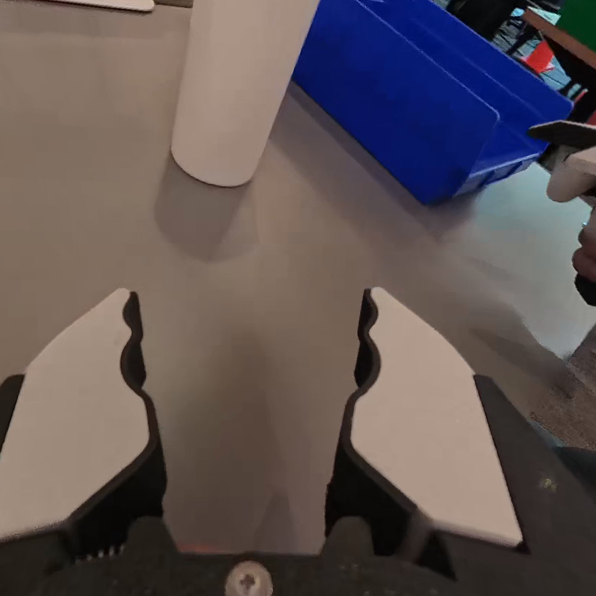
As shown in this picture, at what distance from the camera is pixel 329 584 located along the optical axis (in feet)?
0.16

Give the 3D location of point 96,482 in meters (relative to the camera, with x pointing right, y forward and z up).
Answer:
(-0.034, 0.060, -0.031)

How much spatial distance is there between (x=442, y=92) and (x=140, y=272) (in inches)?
12.24

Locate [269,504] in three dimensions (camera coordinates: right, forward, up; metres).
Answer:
(-0.015, 0.182, -0.100)

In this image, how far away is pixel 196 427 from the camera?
7.42 inches

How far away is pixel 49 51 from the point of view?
0.33m

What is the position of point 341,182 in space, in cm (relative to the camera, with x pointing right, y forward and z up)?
(3.8, 39.1, 11.1)

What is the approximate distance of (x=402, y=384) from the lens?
0.287ft

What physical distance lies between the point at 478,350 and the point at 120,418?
0.30 metres

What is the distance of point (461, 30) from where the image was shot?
0.53 metres

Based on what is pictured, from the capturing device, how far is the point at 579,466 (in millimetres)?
347

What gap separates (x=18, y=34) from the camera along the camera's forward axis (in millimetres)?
321

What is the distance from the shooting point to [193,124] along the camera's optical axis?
0.28 meters

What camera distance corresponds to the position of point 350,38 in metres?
0.41

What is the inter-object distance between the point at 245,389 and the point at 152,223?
0.13 meters

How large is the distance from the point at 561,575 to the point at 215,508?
148 millimetres
